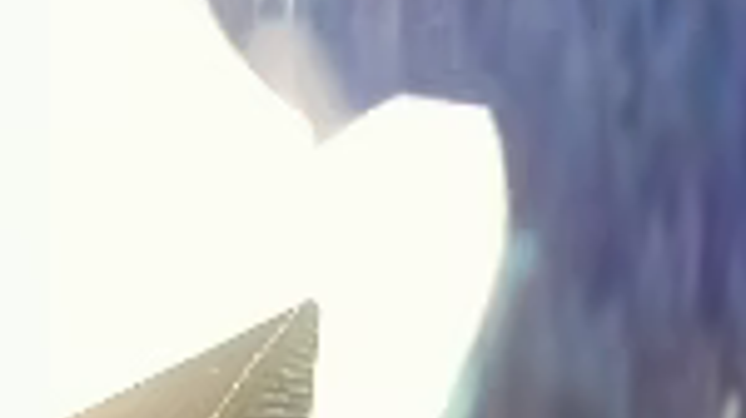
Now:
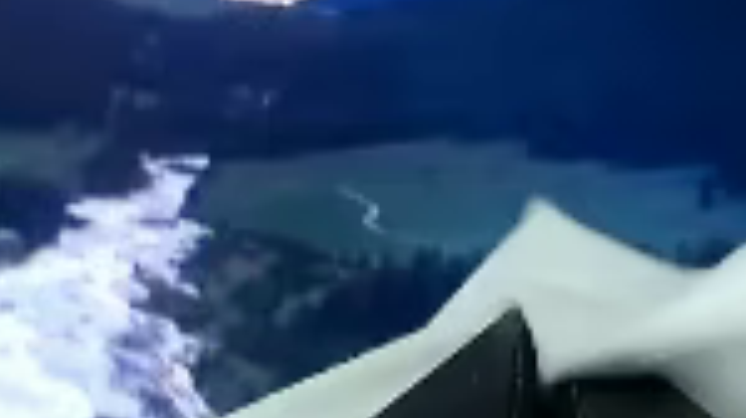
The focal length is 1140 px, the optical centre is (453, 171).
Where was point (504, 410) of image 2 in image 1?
on the gripper
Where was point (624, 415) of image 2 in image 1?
on the gripper
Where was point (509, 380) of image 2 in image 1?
on the gripper
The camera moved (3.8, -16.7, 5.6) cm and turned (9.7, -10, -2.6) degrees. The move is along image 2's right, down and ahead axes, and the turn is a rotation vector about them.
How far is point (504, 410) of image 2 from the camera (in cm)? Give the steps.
Same point in image 1: it moves with the camera, so can't triangulate
Estimated depth ≈ 12.7 cm
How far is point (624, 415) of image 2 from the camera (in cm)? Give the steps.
Same point in image 1: it moves with the camera, so can't triangulate
Estimated depth ≈ 12.5 cm
